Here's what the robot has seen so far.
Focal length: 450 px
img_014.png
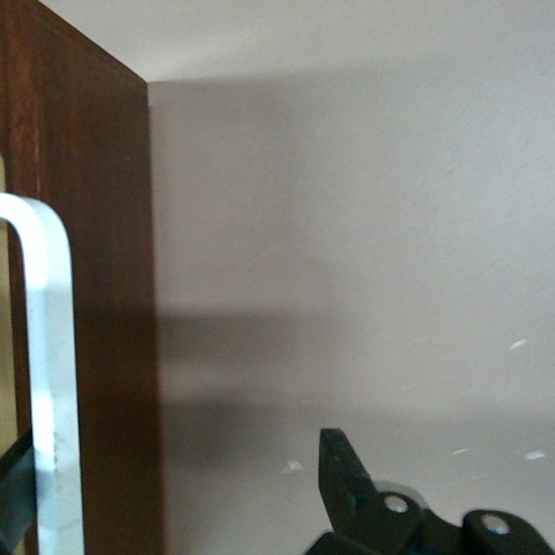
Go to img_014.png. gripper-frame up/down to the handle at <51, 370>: 4.2cm up.
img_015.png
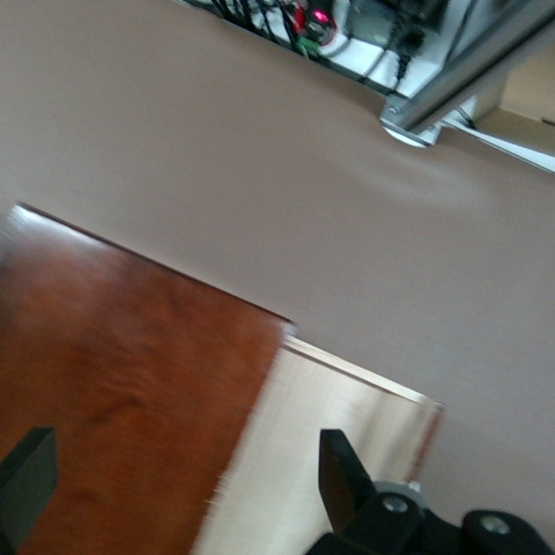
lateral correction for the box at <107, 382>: 8.1cm left.
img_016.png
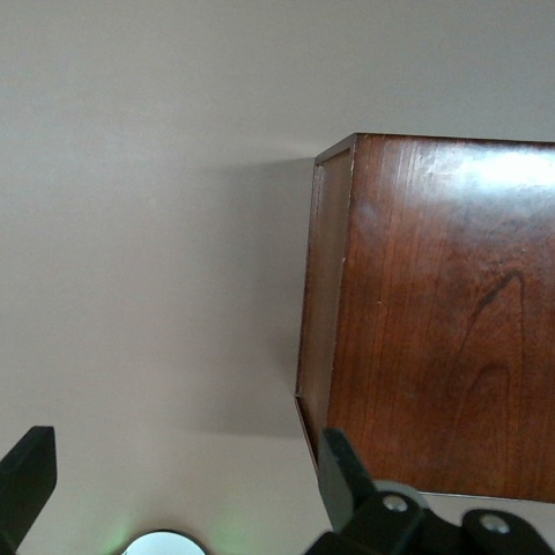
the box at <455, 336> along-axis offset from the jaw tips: 25.3cm.
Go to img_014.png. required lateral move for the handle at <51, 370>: Left.
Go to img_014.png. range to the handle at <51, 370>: 12.3cm.
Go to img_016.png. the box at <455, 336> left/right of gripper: Right.
